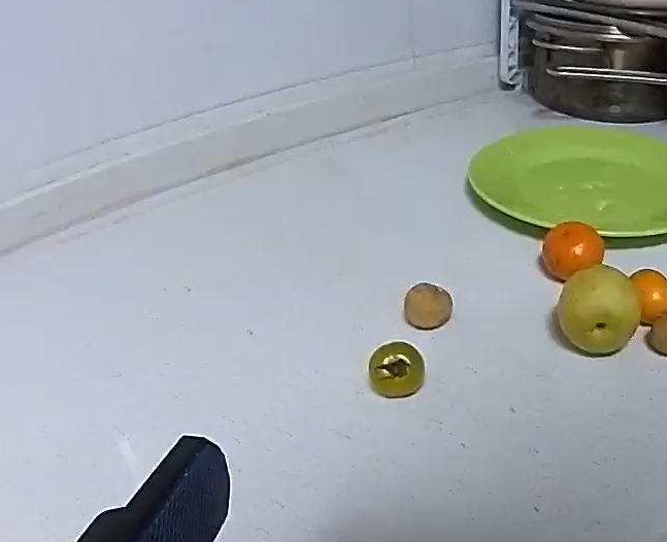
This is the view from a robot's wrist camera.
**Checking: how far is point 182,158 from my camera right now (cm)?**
That's 62.1 cm.

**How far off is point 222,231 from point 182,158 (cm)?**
Just about 13.3 cm.

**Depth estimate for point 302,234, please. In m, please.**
I'd say 0.512 m.

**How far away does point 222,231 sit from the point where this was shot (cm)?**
Looks like 53.2 cm.

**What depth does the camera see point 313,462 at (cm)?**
It's 31.0 cm away.

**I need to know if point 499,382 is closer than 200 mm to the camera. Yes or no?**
No.

